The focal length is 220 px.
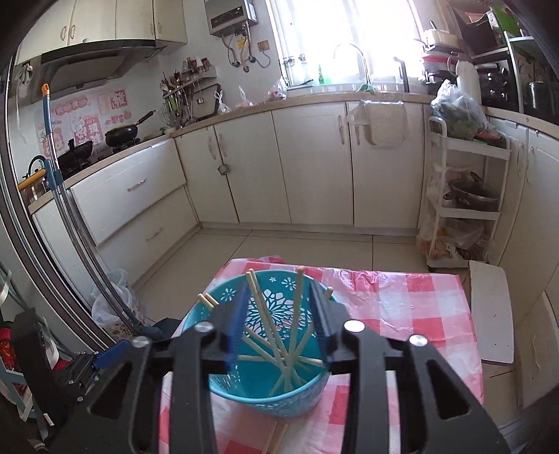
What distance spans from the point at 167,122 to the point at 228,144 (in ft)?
3.200

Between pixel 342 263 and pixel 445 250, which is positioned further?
pixel 342 263

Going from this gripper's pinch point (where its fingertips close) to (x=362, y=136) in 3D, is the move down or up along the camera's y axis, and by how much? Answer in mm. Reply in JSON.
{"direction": "up", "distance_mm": 483}

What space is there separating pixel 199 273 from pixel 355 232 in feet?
3.032

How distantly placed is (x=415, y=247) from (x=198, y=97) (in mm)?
1877

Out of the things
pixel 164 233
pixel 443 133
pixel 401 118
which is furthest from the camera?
pixel 164 233

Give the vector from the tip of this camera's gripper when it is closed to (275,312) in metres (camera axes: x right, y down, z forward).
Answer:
(-0.006, 0.048, 0.091)

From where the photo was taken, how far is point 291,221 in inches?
50.96

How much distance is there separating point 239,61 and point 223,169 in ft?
3.132

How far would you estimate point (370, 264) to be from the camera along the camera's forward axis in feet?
3.231

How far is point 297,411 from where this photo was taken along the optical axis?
6.48 inches

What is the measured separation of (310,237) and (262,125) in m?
0.689

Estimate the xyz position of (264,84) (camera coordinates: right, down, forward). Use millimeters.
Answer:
(-112, -1104, 1310)

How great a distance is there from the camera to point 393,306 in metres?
0.305

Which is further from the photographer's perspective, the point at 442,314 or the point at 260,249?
the point at 260,249

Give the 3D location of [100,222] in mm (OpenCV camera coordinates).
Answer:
(-897, -53, 797)

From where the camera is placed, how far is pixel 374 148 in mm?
874

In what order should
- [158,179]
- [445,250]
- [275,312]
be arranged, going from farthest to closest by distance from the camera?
[158,179] → [445,250] → [275,312]

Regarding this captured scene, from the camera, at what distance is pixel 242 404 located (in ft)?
0.705

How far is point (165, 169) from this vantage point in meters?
1.183

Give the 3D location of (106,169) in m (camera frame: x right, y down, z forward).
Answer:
(-0.875, -0.322, 0.787)

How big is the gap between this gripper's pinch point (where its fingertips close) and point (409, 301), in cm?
29.0

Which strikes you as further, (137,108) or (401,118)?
(137,108)

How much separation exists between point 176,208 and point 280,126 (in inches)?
34.29

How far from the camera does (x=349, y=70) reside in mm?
1123

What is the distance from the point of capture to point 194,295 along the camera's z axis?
1014mm

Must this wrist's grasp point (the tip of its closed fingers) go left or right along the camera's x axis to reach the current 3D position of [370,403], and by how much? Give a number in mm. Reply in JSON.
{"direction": "right", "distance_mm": 24}
